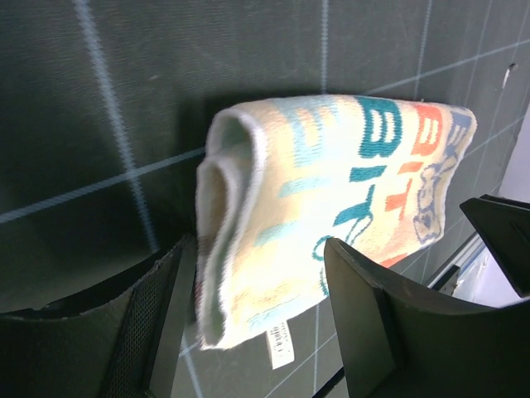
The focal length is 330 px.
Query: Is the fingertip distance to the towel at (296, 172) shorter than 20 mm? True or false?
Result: False.
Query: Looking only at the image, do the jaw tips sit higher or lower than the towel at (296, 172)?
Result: Lower.
